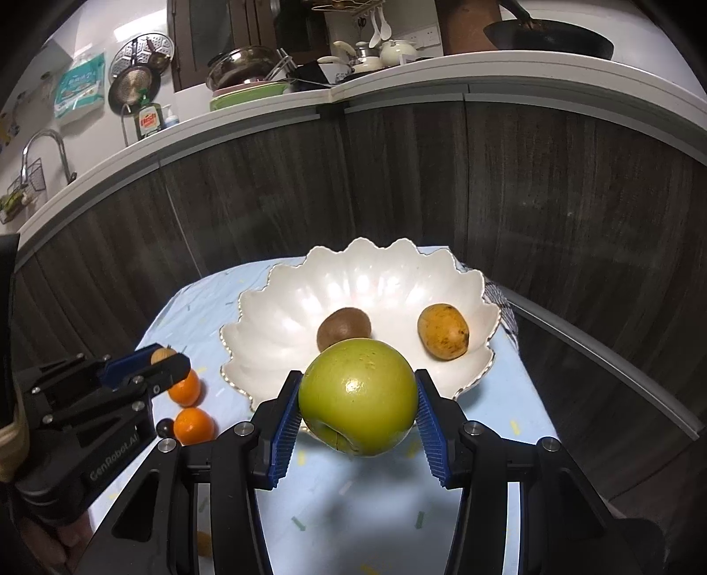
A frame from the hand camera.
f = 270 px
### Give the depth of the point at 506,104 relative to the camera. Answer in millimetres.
260

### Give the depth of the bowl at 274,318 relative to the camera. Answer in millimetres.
334

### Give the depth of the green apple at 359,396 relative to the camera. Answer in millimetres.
87

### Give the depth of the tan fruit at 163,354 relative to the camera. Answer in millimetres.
146

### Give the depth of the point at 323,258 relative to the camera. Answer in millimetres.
377

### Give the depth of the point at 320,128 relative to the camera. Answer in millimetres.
576

